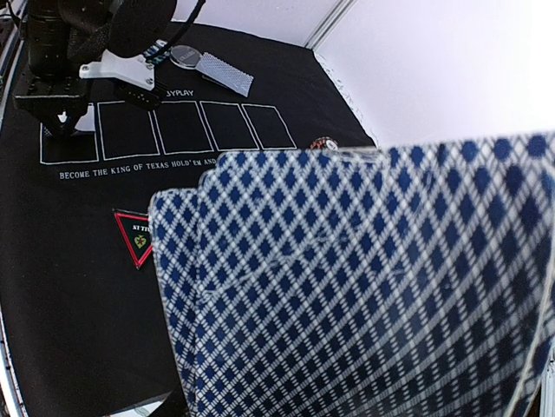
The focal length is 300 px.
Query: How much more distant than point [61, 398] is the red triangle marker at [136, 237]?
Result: 0.117 meters
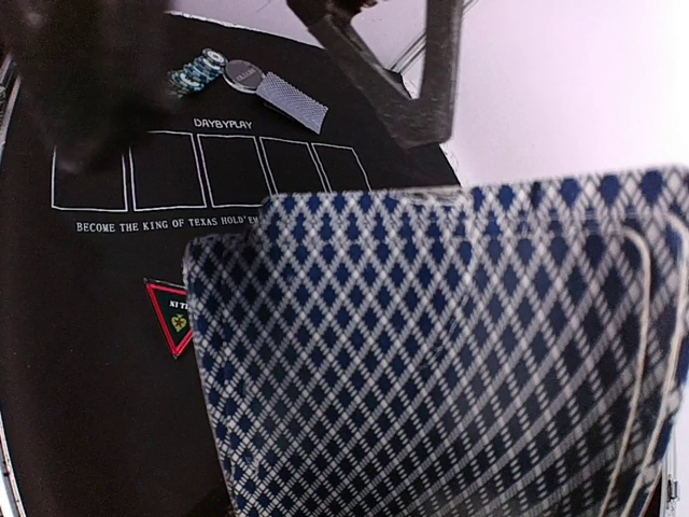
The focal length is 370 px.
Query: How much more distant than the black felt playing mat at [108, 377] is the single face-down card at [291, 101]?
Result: 0.247 meters
